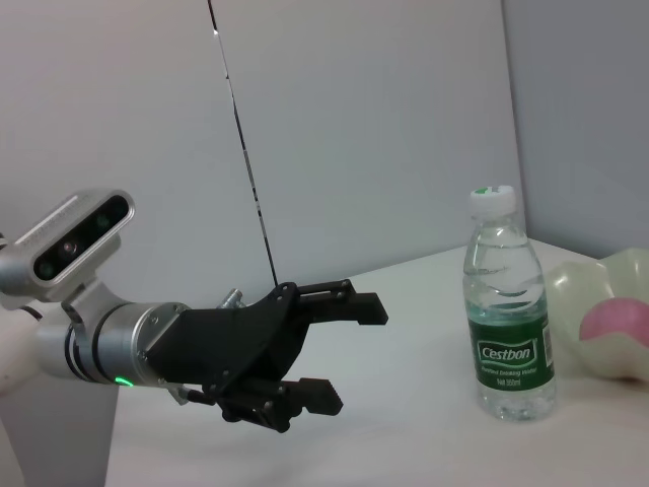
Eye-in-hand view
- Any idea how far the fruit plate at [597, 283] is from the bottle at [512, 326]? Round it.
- 0.21 meters.
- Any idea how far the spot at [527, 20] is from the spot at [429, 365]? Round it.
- 0.51 meters.
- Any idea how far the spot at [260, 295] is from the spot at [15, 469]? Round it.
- 0.42 meters.
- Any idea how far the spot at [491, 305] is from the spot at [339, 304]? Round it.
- 0.13 meters.
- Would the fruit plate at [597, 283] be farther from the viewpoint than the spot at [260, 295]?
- No.
